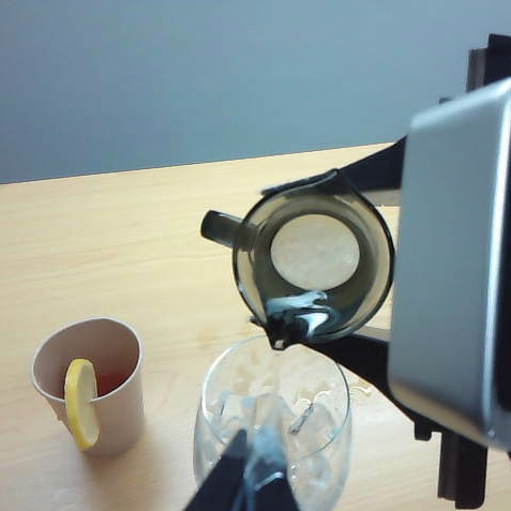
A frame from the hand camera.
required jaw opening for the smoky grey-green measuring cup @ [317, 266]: 6.0 cm.
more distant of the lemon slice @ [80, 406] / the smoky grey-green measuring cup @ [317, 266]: The lemon slice.
